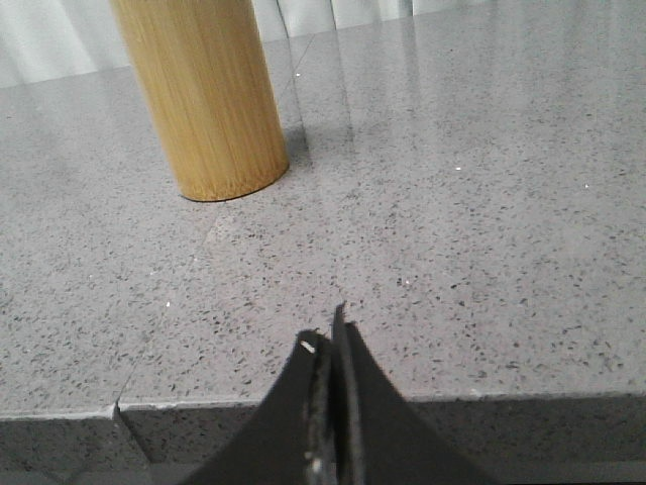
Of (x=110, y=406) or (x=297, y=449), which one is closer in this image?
(x=297, y=449)

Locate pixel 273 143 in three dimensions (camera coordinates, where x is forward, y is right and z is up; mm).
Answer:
(326, -31, 57)

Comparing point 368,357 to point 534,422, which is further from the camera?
point 534,422

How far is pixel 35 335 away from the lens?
0.241m

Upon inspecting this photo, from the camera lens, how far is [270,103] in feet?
1.043

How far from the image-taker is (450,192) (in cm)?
28.1

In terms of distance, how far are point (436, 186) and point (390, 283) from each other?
89mm

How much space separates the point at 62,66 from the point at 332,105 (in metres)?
0.567

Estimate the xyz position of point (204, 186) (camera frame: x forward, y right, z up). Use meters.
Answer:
(0.320, -0.074, 0.029)

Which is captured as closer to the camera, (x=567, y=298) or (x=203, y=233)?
(x=567, y=298)

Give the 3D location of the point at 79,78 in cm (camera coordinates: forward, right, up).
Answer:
(76.5, -36.7, 23.2)

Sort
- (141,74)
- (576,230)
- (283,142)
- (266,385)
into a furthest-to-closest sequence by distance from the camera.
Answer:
(283,142) > (141,74) > (576,230) > (266,385)

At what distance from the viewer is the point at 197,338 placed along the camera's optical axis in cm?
21.7

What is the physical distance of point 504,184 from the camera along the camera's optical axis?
277 mm

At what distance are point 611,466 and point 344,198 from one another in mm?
183

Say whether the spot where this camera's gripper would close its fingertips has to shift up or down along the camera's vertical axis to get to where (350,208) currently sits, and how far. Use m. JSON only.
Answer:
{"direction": "up", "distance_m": 0.045}

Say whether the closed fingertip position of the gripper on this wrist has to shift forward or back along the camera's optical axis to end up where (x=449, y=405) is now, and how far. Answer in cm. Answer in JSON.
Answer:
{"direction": "forward", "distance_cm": 5.3}

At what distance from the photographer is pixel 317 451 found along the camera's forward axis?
0.227 feet

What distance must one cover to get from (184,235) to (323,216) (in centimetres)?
8.4

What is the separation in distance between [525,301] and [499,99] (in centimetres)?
23.0

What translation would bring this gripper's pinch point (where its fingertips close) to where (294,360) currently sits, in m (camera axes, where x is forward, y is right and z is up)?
(-0.020, -0.008, 0.007)

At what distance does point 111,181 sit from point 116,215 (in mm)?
65

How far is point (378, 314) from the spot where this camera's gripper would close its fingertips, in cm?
9.5

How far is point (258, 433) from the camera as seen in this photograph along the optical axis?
0.073 m

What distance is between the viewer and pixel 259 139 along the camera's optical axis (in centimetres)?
31.5

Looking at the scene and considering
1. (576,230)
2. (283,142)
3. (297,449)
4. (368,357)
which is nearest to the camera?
(297,449)

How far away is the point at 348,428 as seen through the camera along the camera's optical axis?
75mm
